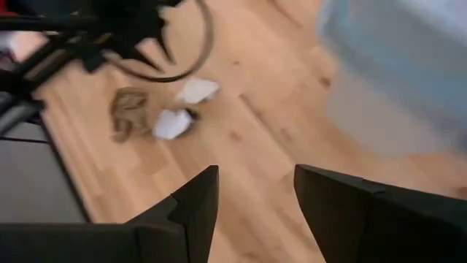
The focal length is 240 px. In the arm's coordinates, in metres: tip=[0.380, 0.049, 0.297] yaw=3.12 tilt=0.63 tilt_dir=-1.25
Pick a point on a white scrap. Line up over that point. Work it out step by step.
White scrap: pixel (200, 90)
Going straight down, the gripper lands at: (283, 184)
Error right in the image ≈ -0.146 m
Error up in the image ≈ 0.172 m
Image right, in the arm's axes = (cos(yaw), sin(yaw)) = (cos(3.12), sin(3.12)) = (-1.000, 0.022)
Image up, in the arm's axes = (-sin(yaw), cos(yaw)) = (-0.022, -1.000)
Move = error right · image right + error up · image up = -0.146 · (-1.000, 0.022) + 0.172 · (-0.022, -1.000) = (0.142, -0.175) m
Goal = tip + move = (0.380, 0.049) + (0.142, -0.175) = (0.522, -0.126) m
Length of the move = √(0.142² + (-0.175)²) = 0.225 m
Lined up before the move (within 0.02 m)? 0.225 ≥ 0.02, so no
